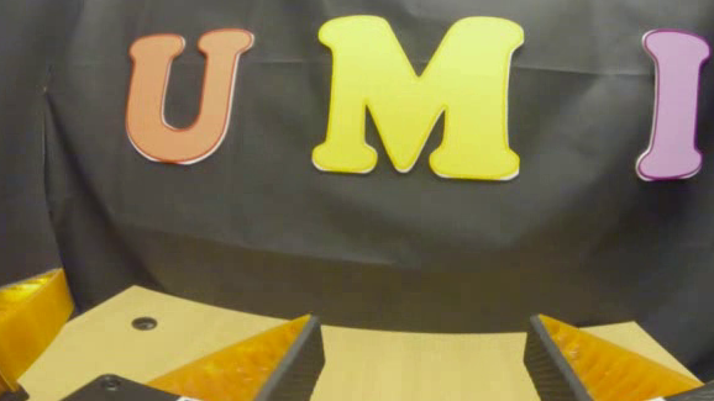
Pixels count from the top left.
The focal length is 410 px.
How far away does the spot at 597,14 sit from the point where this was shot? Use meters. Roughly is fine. 0.55 meters
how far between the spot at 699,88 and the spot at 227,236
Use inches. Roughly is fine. 39 inches
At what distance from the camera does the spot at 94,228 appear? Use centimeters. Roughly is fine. 84 centimeters
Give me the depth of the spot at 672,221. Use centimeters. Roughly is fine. 58 centimeters
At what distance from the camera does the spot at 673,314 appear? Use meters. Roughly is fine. 0.62 meters
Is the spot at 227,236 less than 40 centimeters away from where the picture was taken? no
